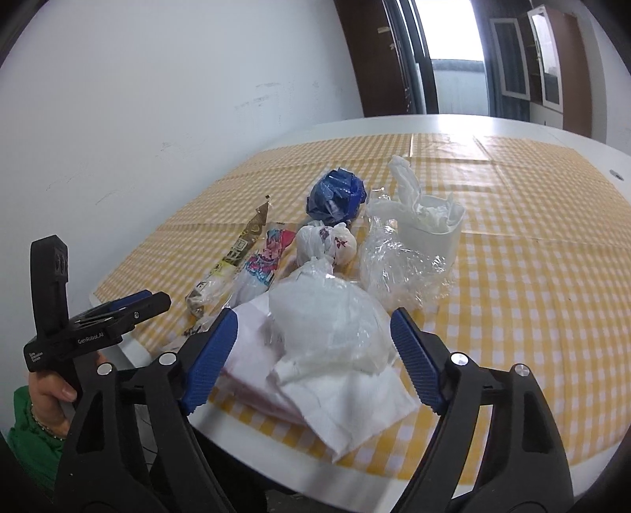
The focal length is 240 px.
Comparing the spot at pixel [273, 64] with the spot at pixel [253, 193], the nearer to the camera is the spot at pixel [253, 193].
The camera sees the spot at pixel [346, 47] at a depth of 1635 millimeters.
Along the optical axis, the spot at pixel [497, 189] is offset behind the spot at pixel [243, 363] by 163 millimeters.
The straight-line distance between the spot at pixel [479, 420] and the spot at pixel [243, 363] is 169 millimeters.
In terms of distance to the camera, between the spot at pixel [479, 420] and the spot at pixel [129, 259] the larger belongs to the spot at pixel [129, 259].
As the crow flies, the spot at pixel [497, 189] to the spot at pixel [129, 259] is 770 millimeters.
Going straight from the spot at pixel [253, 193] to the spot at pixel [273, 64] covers 893 millimeters.
